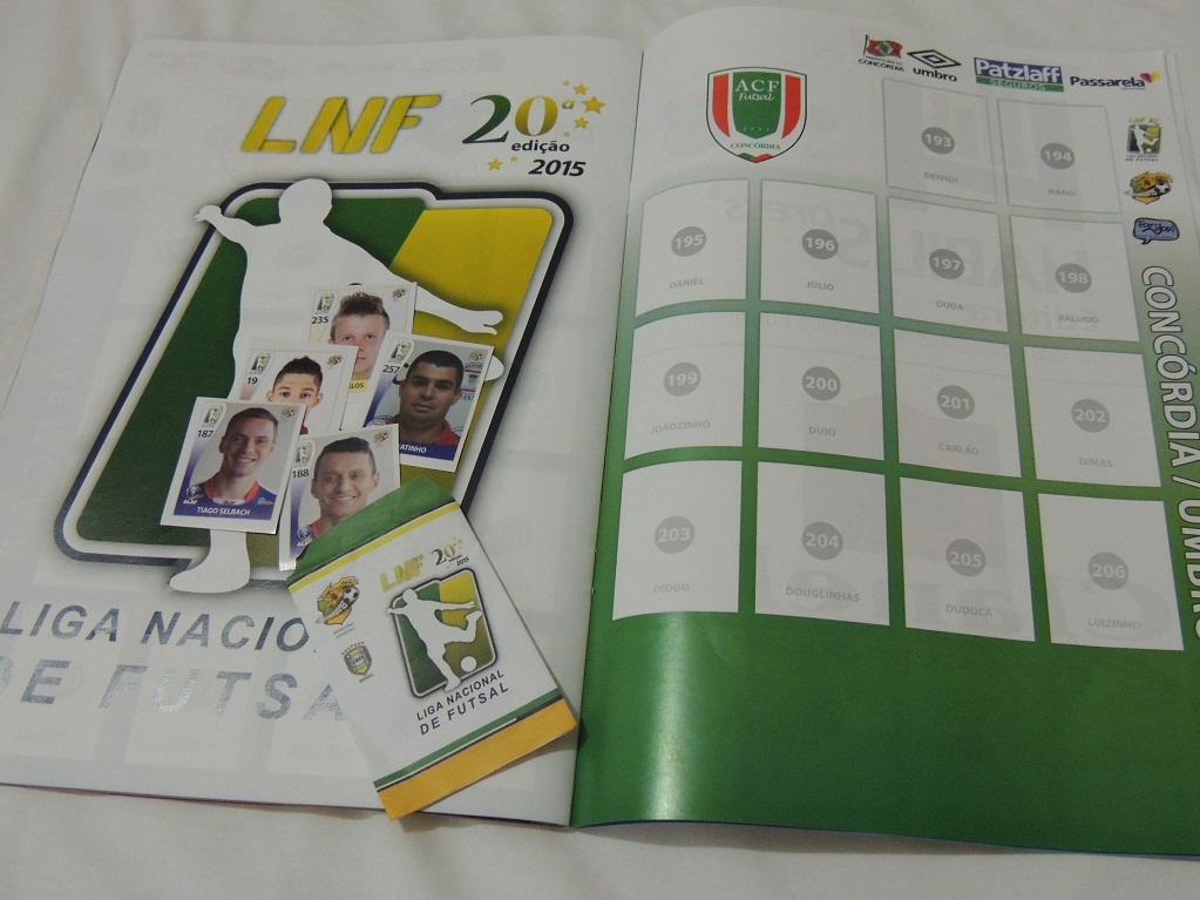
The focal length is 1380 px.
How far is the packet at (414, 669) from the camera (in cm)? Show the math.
Opposite edges: (354, 514), (491, 775)
Real size ≈ 9.1 cm
Apparent size = sqrt((491 - 354)^2 + (775 - 514)^2) = 295 px
Depth = focal length * real size / apparent size = 1380 * 9.1 / 295 = 42.6 cm
